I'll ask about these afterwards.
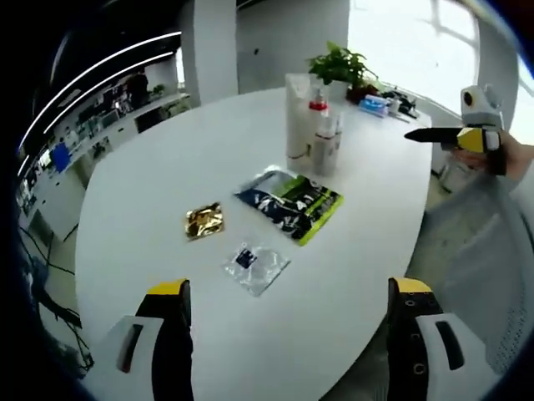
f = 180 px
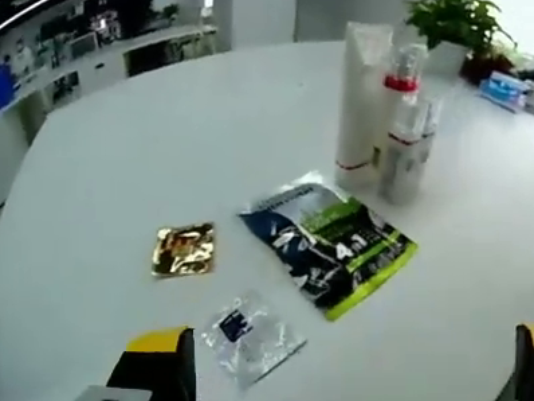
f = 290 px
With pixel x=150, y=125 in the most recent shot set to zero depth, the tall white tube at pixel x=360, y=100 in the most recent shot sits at -26 cm.
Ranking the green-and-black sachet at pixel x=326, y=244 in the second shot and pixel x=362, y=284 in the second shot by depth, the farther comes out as the green-and-black sachet at pixel x=326, y=244 in the second shot.
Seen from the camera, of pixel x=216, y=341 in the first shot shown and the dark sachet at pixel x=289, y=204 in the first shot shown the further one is the dark sachet at pixel x=289, y=204 in the first shot shown.
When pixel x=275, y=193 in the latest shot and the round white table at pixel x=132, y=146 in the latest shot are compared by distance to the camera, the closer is pixel x=275, y=193 in the latest shot.
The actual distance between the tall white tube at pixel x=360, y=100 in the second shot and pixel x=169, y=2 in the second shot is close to 571 cm.
